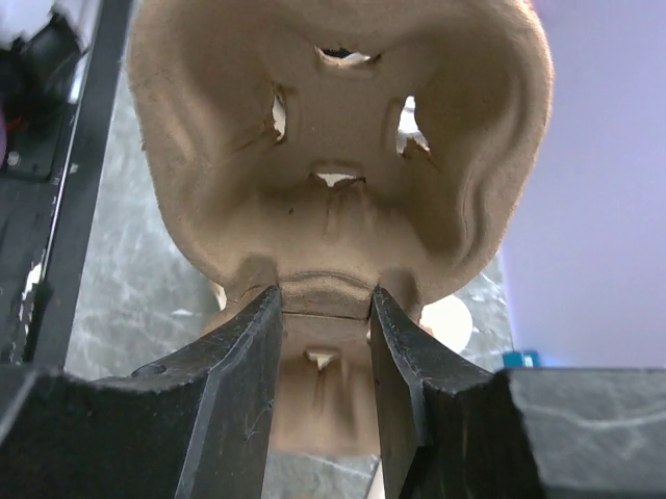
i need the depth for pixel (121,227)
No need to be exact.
51 cm
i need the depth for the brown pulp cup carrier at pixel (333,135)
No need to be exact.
13 cm
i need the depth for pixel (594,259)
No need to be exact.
66 cm
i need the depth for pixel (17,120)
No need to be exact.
48 cm
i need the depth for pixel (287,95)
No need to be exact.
12 cm
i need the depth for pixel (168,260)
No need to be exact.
52 cm
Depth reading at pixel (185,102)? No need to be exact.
10 cm
